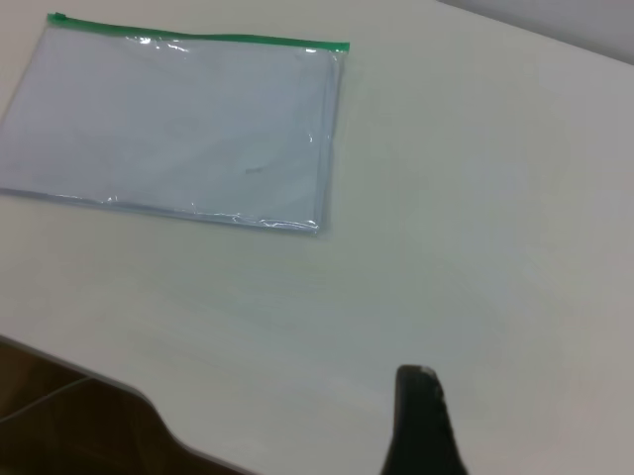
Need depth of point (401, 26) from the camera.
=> Approximately 68.8 cm.
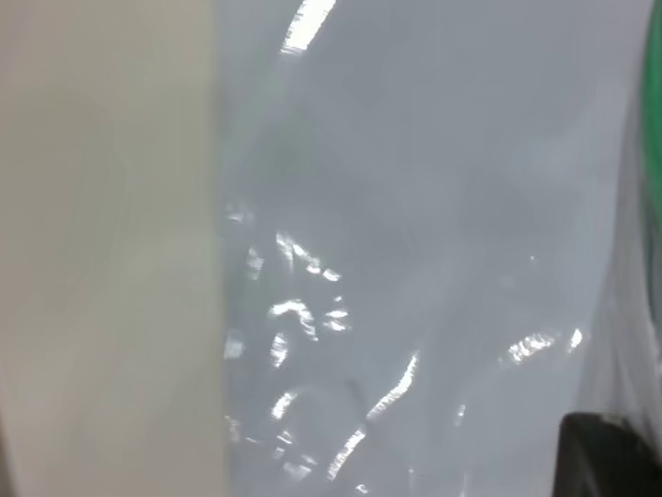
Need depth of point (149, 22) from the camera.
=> Approximately 34.8 cm.
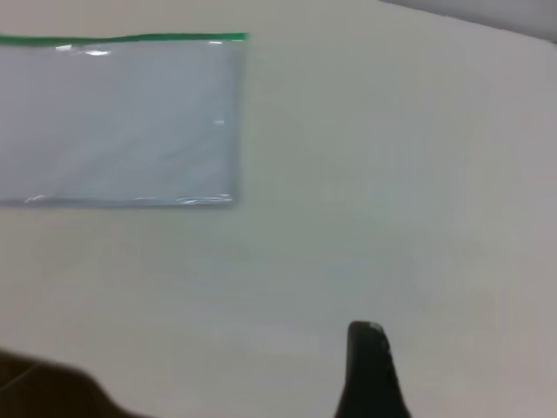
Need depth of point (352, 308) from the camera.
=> Approximately 49.2 cm.
